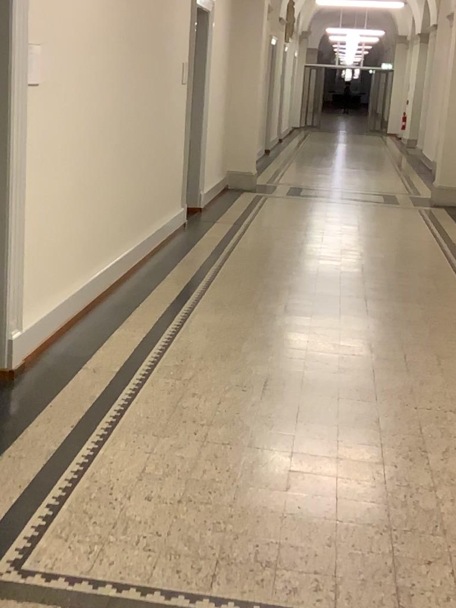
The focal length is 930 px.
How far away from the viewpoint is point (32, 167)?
15.5 feet

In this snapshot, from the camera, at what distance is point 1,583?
2976 mm

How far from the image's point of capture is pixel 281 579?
314cm

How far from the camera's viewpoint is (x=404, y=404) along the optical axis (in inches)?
190

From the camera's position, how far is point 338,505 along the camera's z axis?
3.71 meters

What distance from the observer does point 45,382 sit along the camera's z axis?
4.77m

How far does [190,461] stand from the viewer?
158 inches

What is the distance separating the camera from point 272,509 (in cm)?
364

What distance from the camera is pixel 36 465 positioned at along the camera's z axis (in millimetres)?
3820
